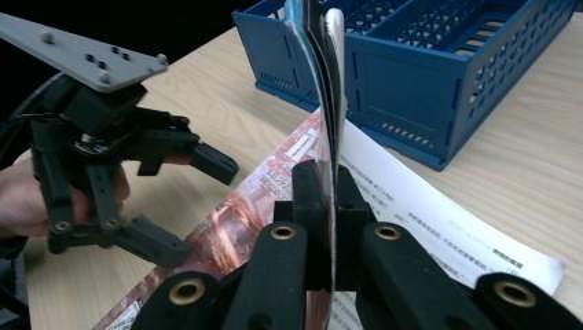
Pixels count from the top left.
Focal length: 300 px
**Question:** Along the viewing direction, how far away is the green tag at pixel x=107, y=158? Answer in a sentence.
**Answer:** The camera can't see the green tag from here.

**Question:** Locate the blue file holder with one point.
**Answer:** x=440, y=76

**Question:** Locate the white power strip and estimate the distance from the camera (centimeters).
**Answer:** I can't see the white power strip here.

